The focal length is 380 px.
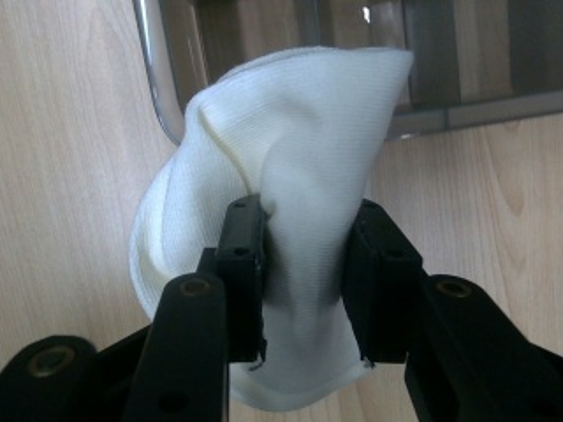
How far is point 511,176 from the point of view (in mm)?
232

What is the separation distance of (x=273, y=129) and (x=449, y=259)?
0.606ft

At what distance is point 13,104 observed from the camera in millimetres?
200

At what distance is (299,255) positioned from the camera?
3.62 inches

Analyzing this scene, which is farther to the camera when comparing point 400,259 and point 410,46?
point 410,46

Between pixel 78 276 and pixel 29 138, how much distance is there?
0.083 meters

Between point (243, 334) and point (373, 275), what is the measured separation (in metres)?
0.029

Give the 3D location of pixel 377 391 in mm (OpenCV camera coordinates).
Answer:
(62, 118, 252)

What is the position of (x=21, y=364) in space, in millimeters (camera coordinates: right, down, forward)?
(-38, 23, 54)

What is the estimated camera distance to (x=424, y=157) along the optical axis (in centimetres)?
22.5

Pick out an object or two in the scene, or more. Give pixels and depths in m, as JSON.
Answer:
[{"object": "white cloth", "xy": [278, 176], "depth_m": 0.094}]

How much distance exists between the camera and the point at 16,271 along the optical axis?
8.50 inches

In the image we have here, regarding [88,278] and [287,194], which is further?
[88,278]

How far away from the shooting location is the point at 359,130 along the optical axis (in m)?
0.087

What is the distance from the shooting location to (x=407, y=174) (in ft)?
0.742

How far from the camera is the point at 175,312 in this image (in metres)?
0.064

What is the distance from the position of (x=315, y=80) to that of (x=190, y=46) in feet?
0.462

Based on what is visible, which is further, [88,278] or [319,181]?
[88,278]
